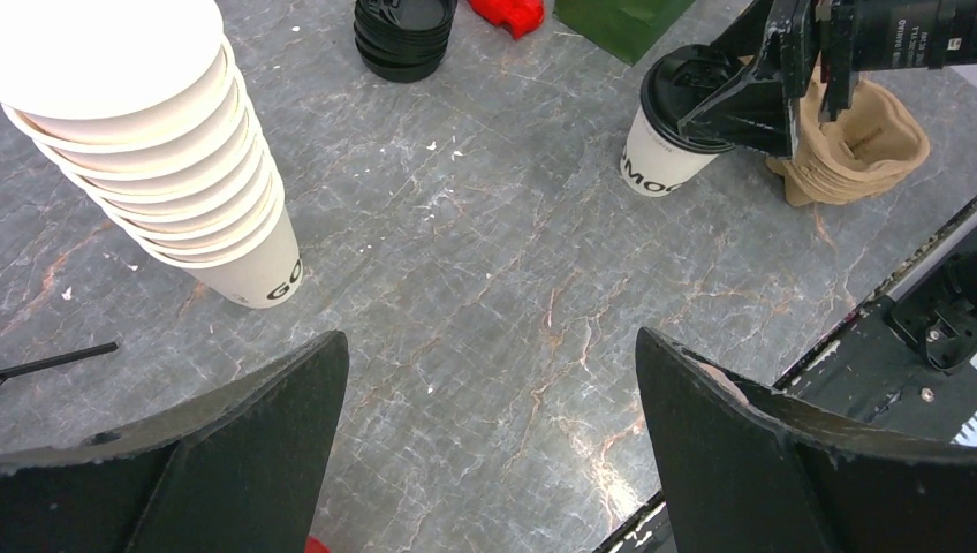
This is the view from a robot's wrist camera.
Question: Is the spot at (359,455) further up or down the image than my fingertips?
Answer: down

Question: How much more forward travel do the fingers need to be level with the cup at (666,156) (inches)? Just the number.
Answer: 10

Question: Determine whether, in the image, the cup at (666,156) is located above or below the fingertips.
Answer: above

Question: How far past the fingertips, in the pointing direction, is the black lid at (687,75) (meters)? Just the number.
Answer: 0.28

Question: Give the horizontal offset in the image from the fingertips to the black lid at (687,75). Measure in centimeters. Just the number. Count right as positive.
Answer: 15

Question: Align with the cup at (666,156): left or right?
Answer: right

